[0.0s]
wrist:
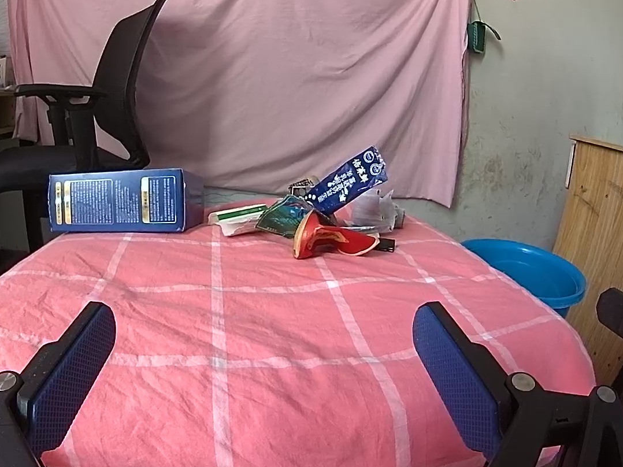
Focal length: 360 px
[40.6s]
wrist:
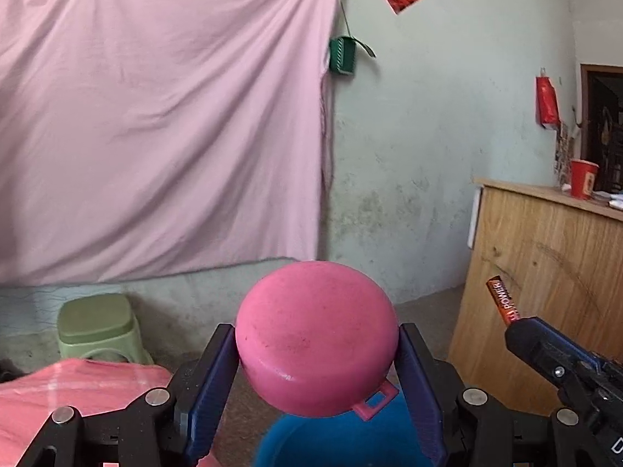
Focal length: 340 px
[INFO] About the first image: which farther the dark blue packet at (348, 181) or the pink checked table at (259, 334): The dark blue packet
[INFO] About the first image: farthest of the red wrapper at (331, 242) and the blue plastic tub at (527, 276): The blue plastic tub
